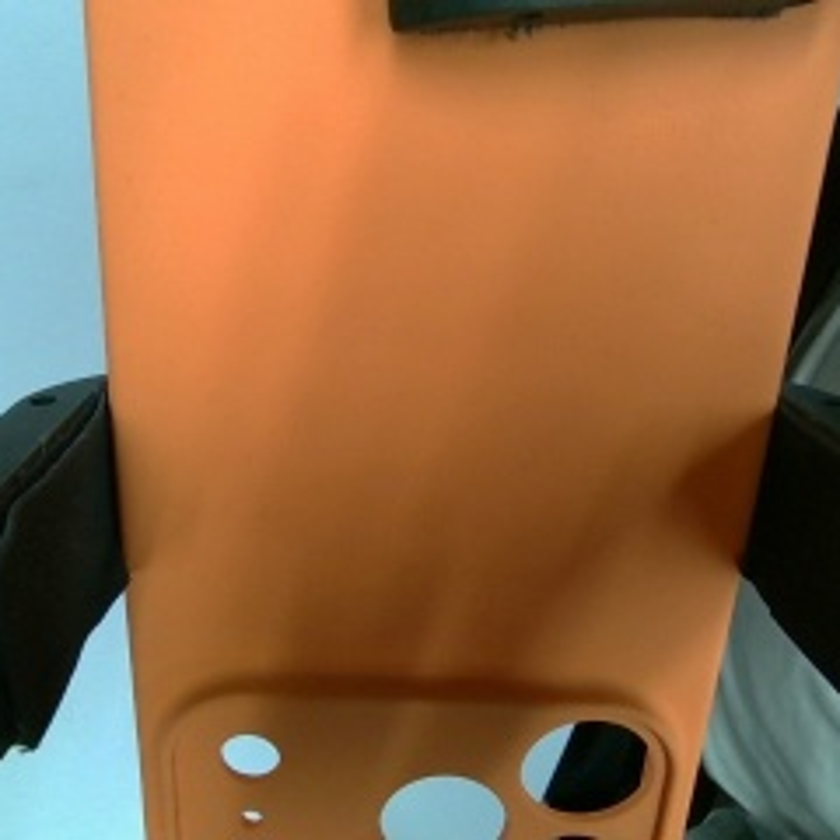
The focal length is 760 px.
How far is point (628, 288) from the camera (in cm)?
7.6
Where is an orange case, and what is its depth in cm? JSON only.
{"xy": [453, 236], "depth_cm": 7.4}
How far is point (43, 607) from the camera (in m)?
0.073
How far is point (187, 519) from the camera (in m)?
0.085
